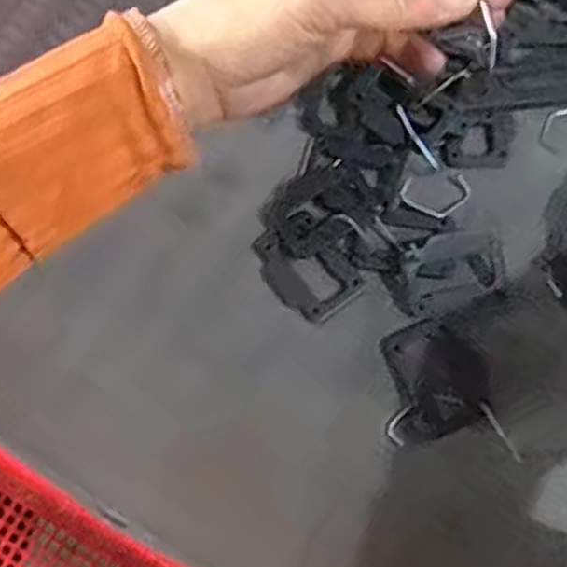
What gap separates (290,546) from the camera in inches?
13.63

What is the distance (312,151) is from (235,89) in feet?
0.34

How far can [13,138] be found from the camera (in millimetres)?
258

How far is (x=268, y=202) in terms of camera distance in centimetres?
38.0

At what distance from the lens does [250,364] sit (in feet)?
1.19

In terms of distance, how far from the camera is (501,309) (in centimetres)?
37.6

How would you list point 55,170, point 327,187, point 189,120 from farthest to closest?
point 327,187 > point 189,120 > point 55,170

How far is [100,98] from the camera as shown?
0.27 meters

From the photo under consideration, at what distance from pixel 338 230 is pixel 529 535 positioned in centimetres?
16.6

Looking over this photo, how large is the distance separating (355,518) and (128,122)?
205 mm

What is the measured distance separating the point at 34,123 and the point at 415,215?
202 millimetres

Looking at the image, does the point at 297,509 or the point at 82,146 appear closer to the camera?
the point at 82,146

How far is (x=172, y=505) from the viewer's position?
34.8 cm

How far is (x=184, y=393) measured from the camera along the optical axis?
0.35 m

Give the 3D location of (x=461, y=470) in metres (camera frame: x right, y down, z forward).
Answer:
(0.082, 0.087, 0.359)

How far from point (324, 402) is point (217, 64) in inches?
6.67

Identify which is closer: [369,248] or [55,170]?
[55,170]

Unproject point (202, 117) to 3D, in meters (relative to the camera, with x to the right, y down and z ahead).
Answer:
(-0.032, -0.067, 0.295)

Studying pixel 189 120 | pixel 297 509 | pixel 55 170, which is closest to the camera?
pixel 55 170

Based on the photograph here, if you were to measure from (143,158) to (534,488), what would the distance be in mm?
237

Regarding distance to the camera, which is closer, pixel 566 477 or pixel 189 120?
pixel 189 120

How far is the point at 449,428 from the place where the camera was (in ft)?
1.19

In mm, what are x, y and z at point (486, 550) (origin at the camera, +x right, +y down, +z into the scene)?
(91, 121, 354)
